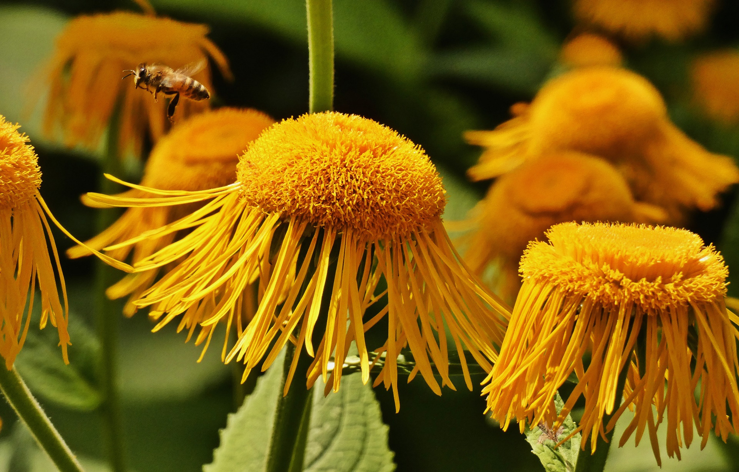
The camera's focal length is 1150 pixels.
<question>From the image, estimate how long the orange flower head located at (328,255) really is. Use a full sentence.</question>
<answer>At full length, the orange flower head located at (328,255) measures close to 5.9 cm.</answer>
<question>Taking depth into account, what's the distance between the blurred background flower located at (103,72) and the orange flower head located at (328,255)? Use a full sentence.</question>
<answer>A string stretched from the blurred background flower located at (103,72) to the orange flower head located at (328,255) would measure 8.6 cm.</answer>
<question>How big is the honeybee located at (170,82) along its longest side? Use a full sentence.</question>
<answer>The longest measurement of the honeybee located at (170,82) is around 1.5 cm.</answer>
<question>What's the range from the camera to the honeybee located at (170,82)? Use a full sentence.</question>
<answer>In camera coordinates, the honeybee located at (170,82) has a depth of 19.8 cm.</answer>
